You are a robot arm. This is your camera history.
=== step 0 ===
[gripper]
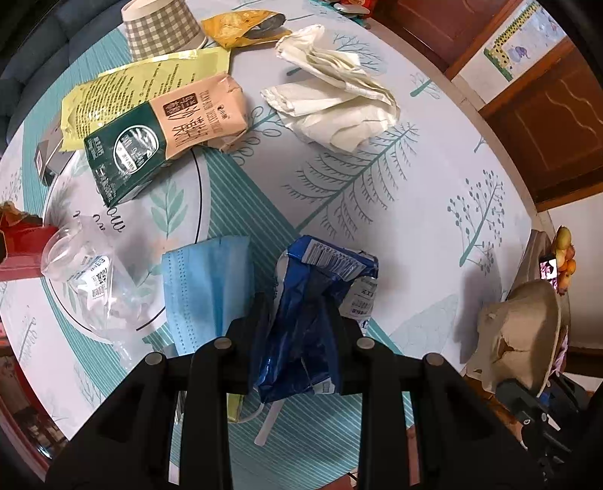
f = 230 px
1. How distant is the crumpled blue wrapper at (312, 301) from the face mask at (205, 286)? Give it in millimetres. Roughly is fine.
approx. 59 mm
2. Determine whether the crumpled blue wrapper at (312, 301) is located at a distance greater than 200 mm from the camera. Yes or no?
no
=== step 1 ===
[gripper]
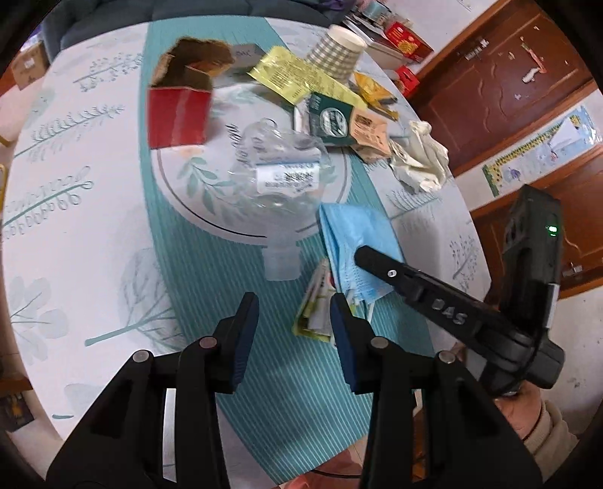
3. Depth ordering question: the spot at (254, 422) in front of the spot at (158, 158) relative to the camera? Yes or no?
yes
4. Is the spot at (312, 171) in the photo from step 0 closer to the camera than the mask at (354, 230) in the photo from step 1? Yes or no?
yes
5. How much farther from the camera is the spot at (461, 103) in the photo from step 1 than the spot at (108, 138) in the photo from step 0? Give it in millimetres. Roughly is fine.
1238 mm
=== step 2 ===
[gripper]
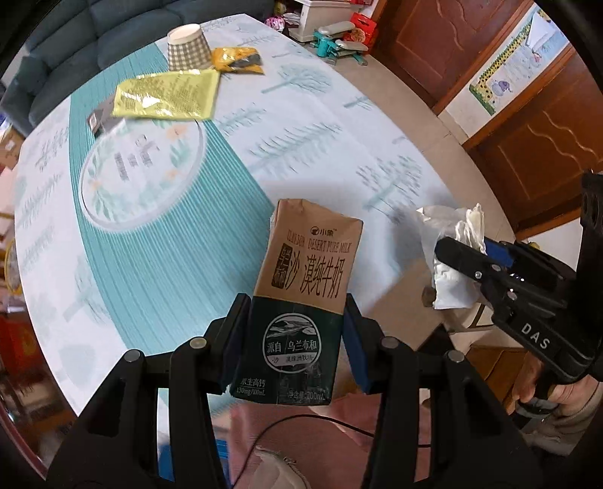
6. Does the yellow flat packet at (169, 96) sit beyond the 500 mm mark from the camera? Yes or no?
no
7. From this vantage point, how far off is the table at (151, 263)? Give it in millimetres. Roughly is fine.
approx. 207 mm
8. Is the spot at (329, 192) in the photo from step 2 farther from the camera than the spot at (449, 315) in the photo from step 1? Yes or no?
yes
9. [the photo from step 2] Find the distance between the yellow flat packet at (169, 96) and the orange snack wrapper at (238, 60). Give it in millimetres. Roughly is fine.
approx. 121 mm
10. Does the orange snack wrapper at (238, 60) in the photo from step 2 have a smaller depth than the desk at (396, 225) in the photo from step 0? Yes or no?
no
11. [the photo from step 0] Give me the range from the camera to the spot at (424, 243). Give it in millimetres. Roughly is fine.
approx. 162 mm
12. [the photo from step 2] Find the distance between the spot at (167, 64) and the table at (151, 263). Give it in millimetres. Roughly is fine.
approx. 360 mm
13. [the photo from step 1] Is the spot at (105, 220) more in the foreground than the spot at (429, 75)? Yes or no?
yes
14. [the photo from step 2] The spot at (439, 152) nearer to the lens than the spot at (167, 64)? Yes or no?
no
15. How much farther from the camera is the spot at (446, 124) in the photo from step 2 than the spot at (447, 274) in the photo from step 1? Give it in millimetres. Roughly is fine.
1090 mm
